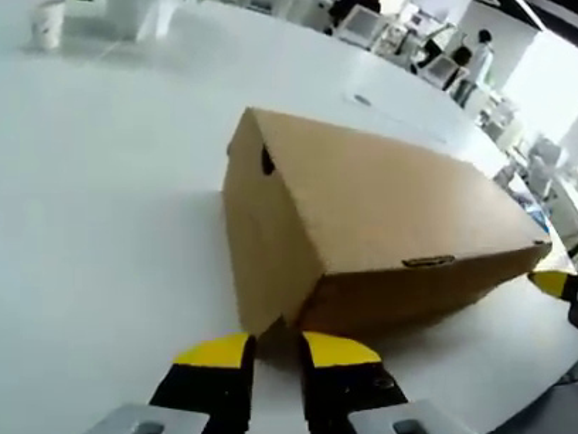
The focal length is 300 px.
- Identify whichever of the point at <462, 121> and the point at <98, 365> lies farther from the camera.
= point at <462, 121>
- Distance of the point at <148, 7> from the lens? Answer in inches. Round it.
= 15
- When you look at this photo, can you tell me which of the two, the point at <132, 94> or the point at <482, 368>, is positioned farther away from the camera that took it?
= point at <132, 94>
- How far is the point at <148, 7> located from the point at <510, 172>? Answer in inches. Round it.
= 28
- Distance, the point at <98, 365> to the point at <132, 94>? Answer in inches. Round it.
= 13
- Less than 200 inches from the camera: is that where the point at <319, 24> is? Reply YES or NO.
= YES
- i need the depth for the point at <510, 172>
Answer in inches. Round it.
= 17
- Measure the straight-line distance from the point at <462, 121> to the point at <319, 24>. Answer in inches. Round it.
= 89
